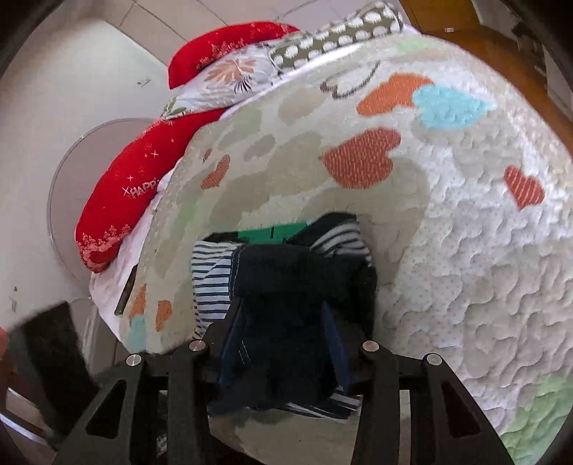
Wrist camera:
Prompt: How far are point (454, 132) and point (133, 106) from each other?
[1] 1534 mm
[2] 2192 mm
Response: 2

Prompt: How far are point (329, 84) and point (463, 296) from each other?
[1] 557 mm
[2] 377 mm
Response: 2

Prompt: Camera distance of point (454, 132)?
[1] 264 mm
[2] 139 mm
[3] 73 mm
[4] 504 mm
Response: 2

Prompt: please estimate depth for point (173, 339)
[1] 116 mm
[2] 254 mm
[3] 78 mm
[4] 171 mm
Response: 2

